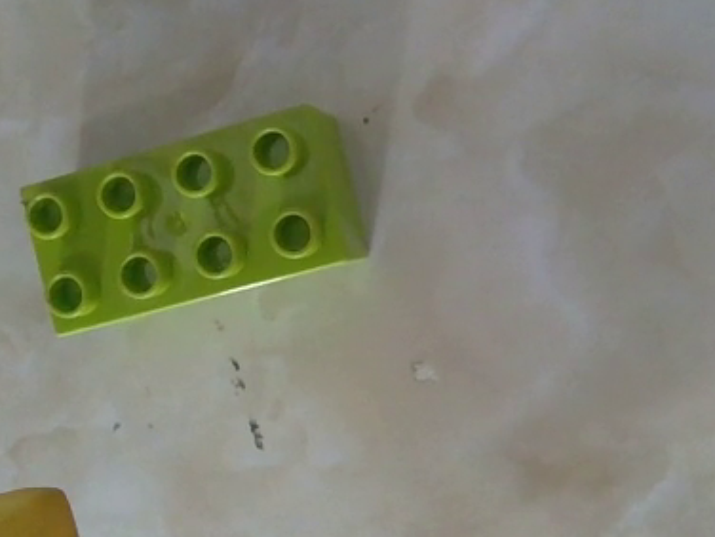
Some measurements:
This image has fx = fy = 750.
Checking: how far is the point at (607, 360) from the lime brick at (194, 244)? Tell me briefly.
Roughly 8.6 centimeters.

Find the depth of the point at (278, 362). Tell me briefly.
About 16.9 centimeters from the camera.

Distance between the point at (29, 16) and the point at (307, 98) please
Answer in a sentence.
I'd say 7.0 centimeters.

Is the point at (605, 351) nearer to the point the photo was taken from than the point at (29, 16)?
yes

